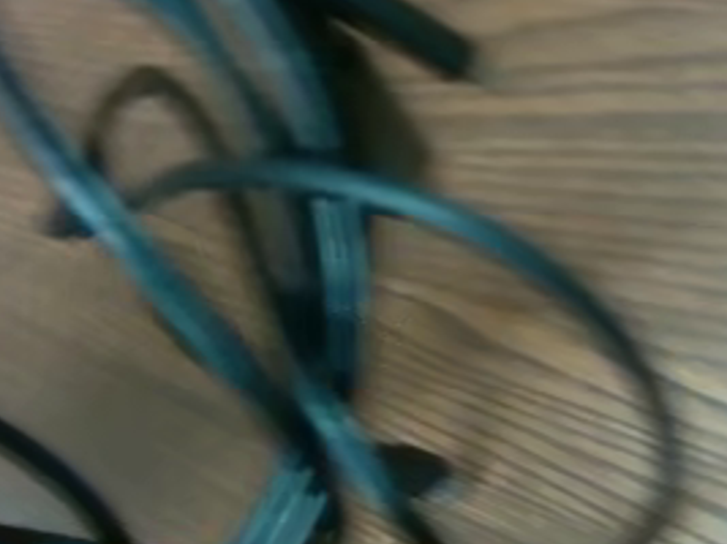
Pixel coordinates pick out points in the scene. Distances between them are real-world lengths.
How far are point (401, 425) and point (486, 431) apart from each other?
3.6 centimetres

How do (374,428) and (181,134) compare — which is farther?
(181,134)

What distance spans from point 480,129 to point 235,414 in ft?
0.512

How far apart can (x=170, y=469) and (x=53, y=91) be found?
0.232 meters

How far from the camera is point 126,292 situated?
43.9 centimetres

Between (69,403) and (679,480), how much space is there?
0.300 metres

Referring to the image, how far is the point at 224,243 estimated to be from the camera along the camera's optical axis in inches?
16.07

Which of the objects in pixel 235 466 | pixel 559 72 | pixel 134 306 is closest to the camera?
pixel 559 72

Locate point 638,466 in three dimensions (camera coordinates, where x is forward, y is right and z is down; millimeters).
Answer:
(272, 89, 63)

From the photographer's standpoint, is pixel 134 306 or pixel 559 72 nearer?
pixel 559 72

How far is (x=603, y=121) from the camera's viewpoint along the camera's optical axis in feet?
1.017

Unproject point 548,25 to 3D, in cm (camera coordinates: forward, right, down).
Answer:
(33.3, 7.0, -9.2)

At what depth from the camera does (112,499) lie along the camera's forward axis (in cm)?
41.3

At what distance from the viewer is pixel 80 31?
510 mm

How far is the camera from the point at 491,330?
1.038 feet

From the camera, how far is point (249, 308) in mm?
391

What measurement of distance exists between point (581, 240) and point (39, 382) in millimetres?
292

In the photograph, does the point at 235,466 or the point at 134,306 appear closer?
the point at 235,466

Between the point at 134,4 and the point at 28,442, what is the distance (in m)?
0.228

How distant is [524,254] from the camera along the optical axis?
31.0cm

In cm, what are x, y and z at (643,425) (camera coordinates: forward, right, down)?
(27.4, 9.1, 5.0)

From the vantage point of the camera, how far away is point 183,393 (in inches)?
15.81

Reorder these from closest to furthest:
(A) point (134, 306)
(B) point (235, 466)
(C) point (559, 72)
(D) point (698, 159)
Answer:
(D) point (698, 159), (C) point (559, 72), (B) point (235, 466), (A) point (134, 306)
